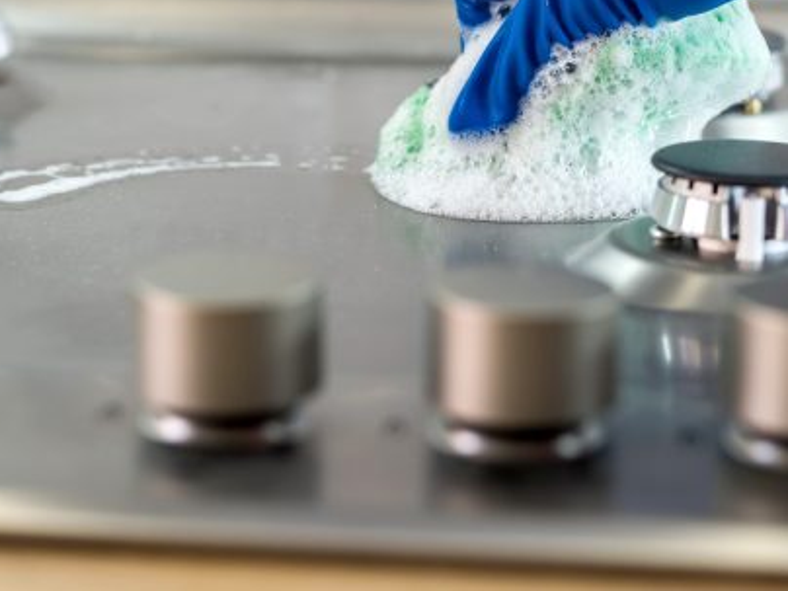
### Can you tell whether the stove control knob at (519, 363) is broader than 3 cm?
yes

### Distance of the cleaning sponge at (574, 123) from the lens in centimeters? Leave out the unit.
83.5

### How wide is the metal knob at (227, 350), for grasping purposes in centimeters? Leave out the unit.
4.1

